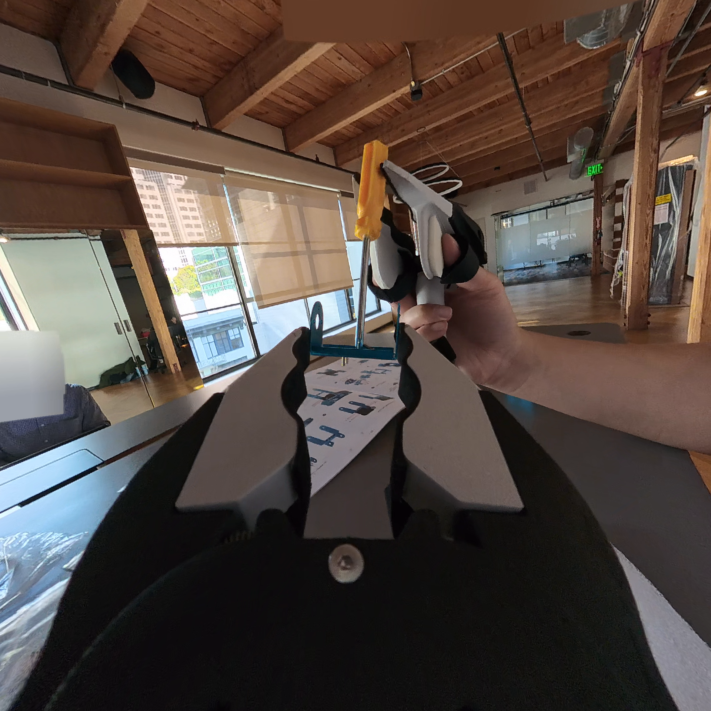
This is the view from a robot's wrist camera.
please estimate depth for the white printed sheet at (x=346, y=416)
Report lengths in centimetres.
39.4 cm.
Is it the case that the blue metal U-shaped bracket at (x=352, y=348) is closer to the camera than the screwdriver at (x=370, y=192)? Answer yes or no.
Yes.
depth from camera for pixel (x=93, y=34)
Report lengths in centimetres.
210.8 cm.
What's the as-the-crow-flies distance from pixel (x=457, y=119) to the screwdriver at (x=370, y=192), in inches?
245.3 in.
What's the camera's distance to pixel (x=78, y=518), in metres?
0.300 m.
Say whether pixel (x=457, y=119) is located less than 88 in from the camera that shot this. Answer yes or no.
No.
